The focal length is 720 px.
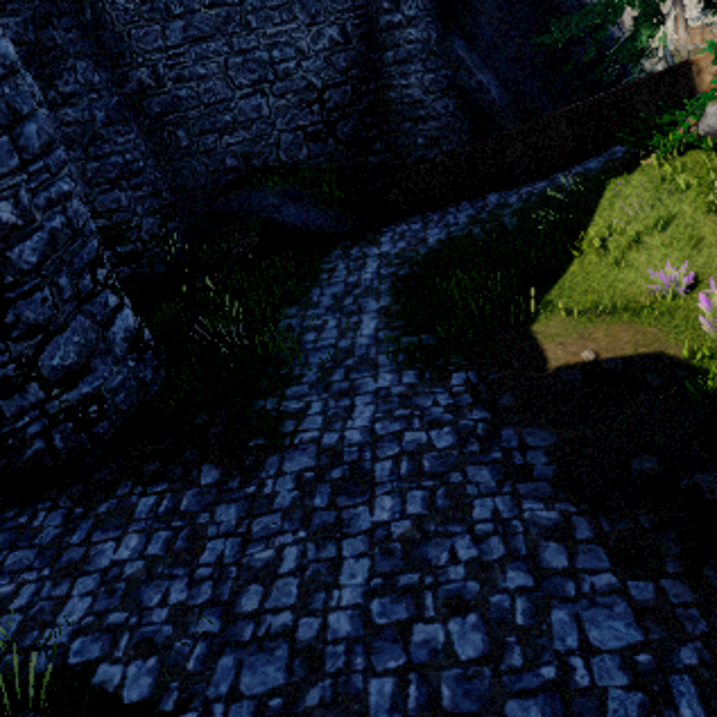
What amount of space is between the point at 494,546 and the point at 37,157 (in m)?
7.57

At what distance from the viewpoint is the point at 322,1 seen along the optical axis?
17236 millimetres

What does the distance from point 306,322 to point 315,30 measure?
9114 millimetres

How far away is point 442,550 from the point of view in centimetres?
685

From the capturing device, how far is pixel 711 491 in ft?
22.6

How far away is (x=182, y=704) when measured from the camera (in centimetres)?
605

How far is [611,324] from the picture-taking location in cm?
1021

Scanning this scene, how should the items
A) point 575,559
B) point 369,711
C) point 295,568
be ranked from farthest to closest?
point 295,568
point 575,559
point 369,711

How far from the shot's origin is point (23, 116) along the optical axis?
9.28 metres

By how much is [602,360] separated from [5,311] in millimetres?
7517

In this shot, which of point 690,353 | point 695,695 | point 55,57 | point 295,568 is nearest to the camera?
point 695,695

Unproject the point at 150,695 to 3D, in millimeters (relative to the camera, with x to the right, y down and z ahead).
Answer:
(-1710, 2722, 6192)

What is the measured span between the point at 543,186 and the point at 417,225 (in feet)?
9.23

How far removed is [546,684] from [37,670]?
4.37 meters

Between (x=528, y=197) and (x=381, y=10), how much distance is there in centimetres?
693

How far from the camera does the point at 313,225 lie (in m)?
17.0

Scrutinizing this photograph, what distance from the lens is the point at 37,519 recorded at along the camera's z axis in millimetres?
8645

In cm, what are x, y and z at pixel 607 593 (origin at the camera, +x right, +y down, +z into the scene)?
(201, 187, 607)

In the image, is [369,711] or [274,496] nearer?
[369,711]

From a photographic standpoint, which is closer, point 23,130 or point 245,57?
point 23,130

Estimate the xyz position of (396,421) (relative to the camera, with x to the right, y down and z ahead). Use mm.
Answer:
(460, 727, 8908)

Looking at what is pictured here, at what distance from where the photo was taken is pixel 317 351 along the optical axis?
36.9ft

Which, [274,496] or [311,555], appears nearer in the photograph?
[311,555]
